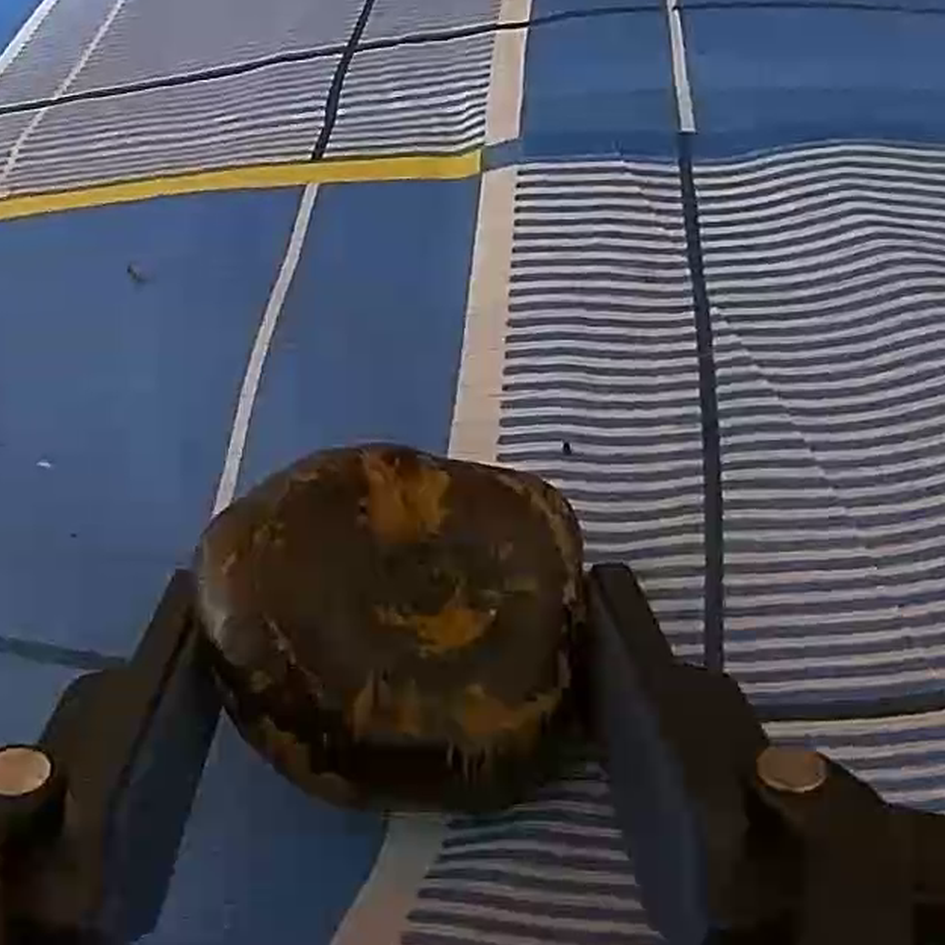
Question: How far should the jaws open to grab the dark brown fruit at pixel (387,601), in m? Number only.
Answer: 0.044

Question: Find the depth of the dark brown fruit at pixel (387,601). I need it in m. Number only.
Answer: 0.102

